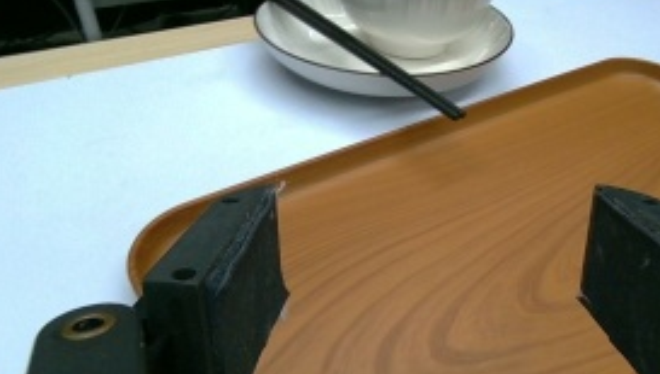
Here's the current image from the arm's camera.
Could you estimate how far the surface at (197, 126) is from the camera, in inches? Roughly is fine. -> around 12 in
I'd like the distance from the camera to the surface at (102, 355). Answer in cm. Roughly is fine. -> around 7 cm
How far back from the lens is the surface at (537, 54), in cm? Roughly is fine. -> around 41 cm
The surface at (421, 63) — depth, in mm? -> around 375 mm
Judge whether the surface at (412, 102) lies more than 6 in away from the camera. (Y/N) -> Y
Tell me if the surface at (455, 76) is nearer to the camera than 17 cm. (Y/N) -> N
